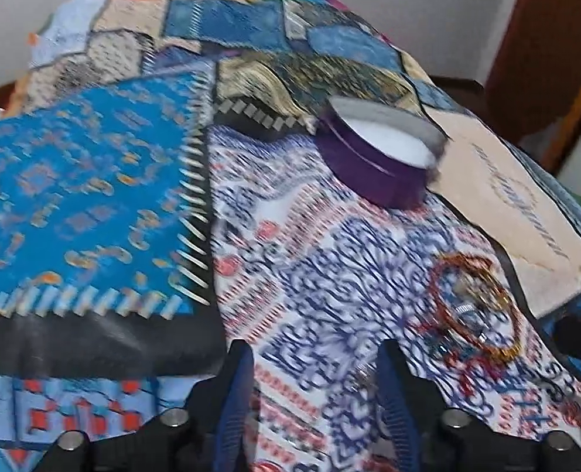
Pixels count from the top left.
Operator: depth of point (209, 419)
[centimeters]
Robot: Roughly 7.7 cm.
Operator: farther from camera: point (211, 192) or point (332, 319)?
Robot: Point (211, 192) is further.
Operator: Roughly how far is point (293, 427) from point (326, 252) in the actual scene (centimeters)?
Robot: My estimate is 9.2 cm.
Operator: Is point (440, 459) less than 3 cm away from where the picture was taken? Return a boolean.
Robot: False
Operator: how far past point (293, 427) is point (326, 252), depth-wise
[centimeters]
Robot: Point (326, 252) sits 5.9 cm further back.
